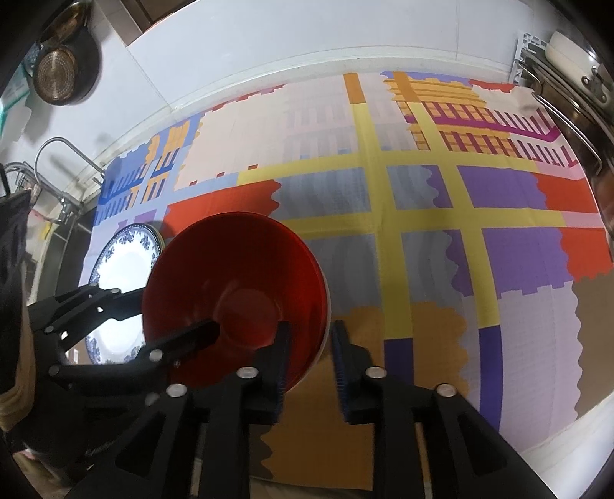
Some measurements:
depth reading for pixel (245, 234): 6.2 inches.
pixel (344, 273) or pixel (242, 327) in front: Pixel (242, 327).
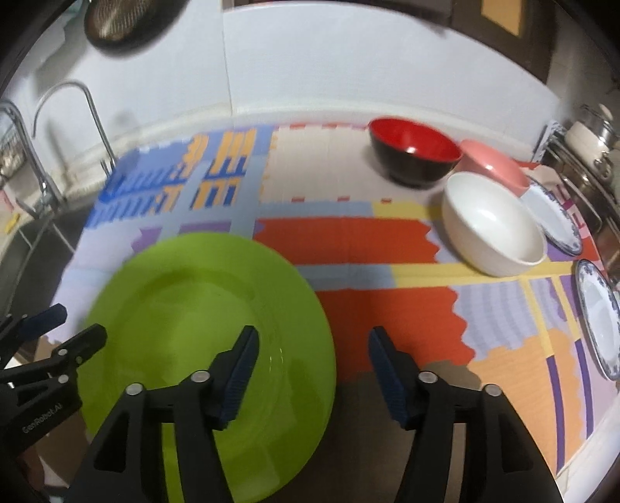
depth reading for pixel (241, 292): 6.9 inches.
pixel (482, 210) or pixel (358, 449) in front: Pixel (358, 449).
